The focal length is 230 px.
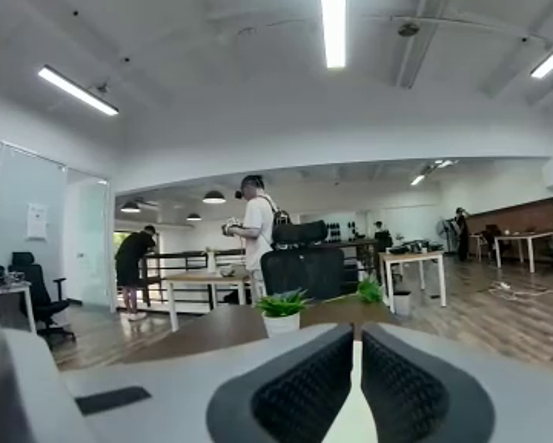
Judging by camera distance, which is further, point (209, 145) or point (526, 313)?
point (209, 145)

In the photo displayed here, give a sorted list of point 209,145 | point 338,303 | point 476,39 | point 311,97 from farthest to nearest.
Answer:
point 209,145
point 311,97
point 476,39
point 338,303

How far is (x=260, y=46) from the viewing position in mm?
2862

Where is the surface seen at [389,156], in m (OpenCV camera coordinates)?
(1.574, -0.952, 2.955)

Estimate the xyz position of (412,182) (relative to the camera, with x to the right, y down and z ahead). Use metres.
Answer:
(2.927, -0.868, 4.411)

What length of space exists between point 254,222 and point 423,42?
2905 mm

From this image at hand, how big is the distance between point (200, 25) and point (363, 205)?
4.289m

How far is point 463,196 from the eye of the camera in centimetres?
408.9

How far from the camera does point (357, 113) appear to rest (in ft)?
10.256

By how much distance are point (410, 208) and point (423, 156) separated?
6.603 ft

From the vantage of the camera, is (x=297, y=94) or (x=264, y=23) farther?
(x=297, y=94)

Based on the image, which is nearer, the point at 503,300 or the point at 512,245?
the point at 503,300

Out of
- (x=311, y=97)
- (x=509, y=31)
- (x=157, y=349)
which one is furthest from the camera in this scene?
(x=311, y=97)

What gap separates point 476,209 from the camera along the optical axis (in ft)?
13.034

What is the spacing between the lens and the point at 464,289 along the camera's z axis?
2.799 meters

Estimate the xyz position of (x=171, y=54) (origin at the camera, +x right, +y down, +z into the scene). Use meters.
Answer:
(-1.701, -2.347, 3.037)

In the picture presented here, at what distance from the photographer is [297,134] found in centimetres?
336.6

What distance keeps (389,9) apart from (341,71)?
1.285m

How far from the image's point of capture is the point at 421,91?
2.827m

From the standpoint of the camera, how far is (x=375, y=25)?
2.128 meters

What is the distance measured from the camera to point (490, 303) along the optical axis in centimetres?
202.5

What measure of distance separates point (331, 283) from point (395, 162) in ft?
8.199

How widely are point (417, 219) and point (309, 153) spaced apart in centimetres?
299.1
